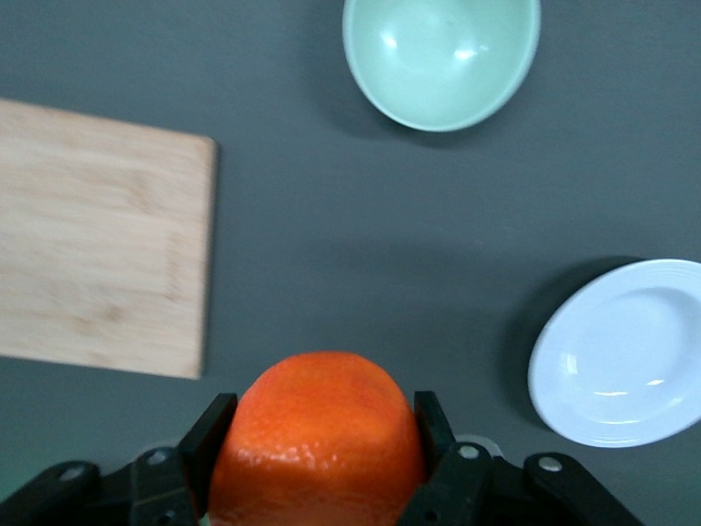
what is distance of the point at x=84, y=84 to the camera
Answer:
roughly 34.3 centimetres
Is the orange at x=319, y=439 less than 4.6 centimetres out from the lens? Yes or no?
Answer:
no
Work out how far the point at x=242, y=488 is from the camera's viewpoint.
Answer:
roughly 10.7 centimetres
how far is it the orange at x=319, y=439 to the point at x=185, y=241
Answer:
roughly 31.3 centimetres
